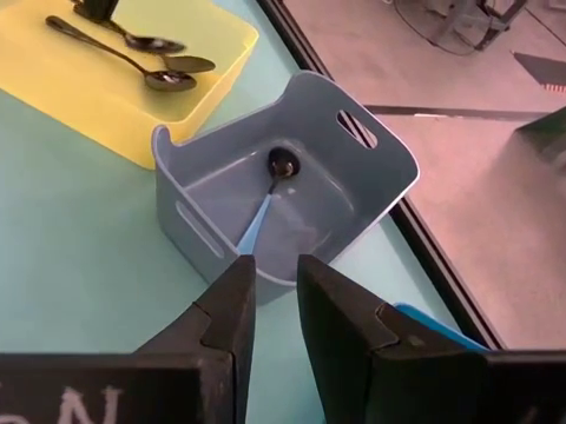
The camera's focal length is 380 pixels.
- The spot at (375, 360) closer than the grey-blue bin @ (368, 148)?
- Yes
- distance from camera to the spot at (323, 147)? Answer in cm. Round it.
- 39 cm
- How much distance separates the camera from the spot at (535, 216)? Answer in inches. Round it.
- 86 in
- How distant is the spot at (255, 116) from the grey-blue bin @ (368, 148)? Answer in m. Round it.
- 0.11 m
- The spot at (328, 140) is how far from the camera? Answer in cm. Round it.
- 38 cm
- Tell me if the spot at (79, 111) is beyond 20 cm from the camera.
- Yes
